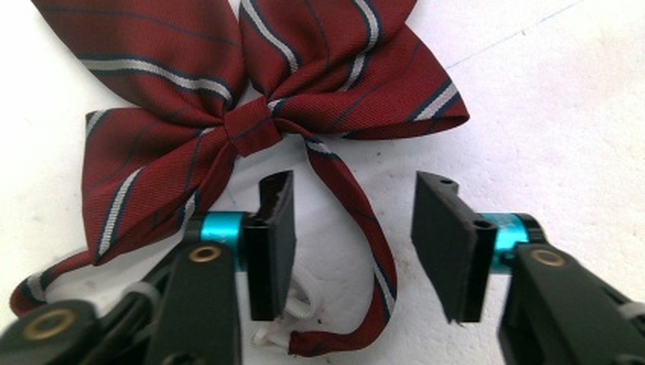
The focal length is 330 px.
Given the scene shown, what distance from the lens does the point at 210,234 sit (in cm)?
7.4

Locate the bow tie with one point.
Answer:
[358, 221]

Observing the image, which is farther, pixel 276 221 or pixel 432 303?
pixel 432 303

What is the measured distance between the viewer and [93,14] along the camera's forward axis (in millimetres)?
122

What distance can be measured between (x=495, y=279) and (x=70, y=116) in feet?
0.54

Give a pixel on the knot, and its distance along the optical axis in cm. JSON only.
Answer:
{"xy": [254, 128], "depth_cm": 11.3}

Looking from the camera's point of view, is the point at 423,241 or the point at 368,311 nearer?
the point at 423,241

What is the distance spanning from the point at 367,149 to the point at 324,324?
6.5cm

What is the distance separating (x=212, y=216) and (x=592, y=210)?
0.13 metres

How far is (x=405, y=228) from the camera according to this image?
0.391 feet

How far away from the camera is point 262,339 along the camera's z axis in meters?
0.11

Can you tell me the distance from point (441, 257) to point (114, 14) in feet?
0.46

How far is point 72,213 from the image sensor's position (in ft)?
0.41

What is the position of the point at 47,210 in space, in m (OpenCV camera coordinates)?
(-0.106, 0.011, 0.126)

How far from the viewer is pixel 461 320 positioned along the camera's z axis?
0.07m

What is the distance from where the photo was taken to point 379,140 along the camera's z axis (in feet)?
0.40

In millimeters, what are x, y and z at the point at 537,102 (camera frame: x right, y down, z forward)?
(79, -30, 121)

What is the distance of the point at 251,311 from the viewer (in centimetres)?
7.3
